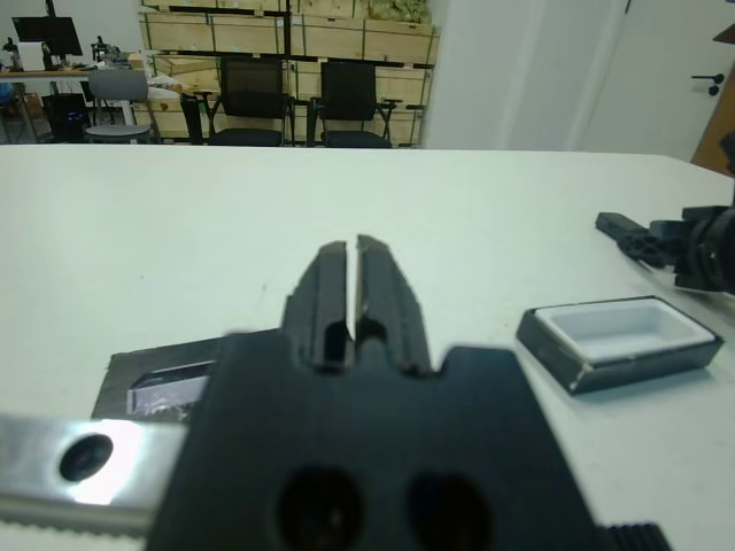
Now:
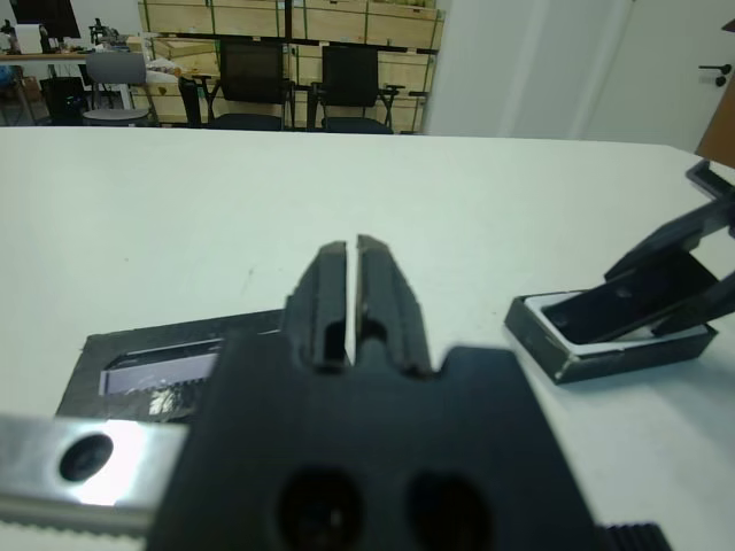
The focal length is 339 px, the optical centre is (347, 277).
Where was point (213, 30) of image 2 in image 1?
[213, 47]
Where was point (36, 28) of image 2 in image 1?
[38, 45]
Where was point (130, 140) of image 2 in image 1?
[133, 156]
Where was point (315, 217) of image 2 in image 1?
[323, 232]
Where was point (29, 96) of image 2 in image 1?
[31, 113]
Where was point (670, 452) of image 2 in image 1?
[684, 461]
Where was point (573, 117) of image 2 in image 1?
[568, 128]
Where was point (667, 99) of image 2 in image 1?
[661, 109]
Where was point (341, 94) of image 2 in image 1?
[340, 109]
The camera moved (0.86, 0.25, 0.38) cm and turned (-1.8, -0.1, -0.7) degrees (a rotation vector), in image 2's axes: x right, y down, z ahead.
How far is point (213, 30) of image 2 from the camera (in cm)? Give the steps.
Match in image 1: (213, 47)
Lens distortion: small
Without the rotation = (213, 47) rotated by (1.8, 0.1, 0.7) degrees = (214, 30)
Disparity in x = 214 − 213 = 1 px, too small to triangulate
Depth ≈ 246.4 cm
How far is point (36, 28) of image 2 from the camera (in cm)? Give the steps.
Match in image 1: (38, 45)
Lens distortion: too large to triangulate
Depth ≈ 215.3 cm
